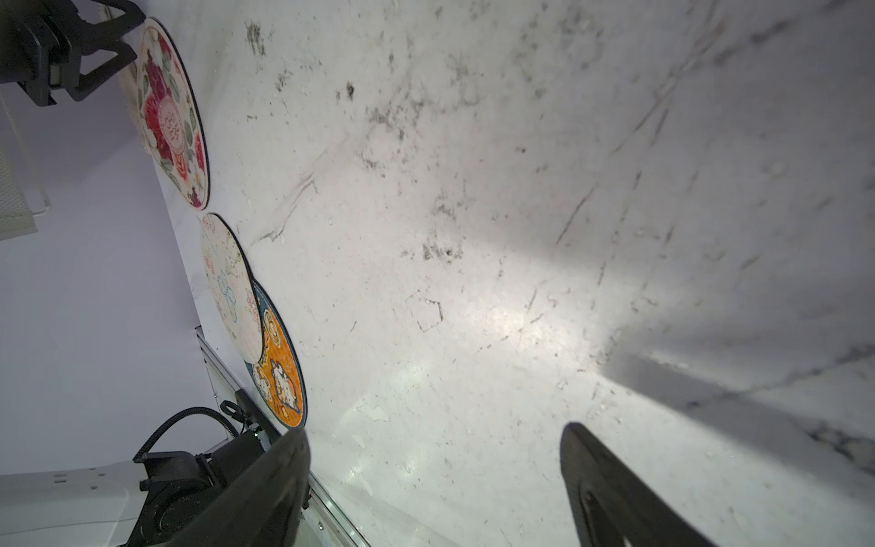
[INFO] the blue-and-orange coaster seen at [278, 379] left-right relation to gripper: Left.
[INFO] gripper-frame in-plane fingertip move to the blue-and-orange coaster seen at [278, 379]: Left: 0.17 metres / down: 0.16 metres.
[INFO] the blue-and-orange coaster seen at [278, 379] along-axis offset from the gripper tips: 0.19 metres.
